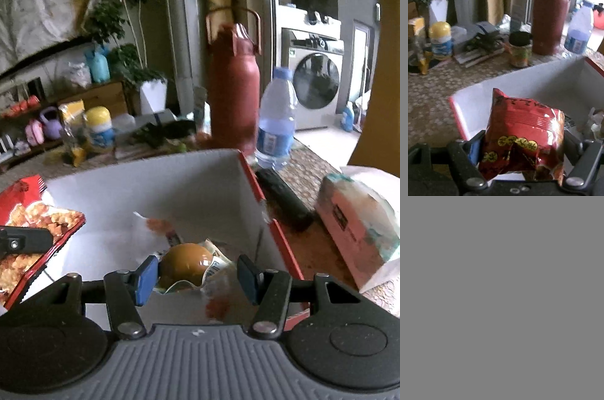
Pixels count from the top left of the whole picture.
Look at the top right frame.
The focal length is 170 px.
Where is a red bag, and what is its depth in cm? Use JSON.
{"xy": [525, 134], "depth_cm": 11.3}
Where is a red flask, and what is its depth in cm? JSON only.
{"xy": [549, 14], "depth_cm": 41.8}
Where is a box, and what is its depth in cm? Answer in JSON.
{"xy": [552, 80], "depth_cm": 33.2}
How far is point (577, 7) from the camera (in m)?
2.009
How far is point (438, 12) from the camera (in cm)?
129.5
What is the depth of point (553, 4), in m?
0.398
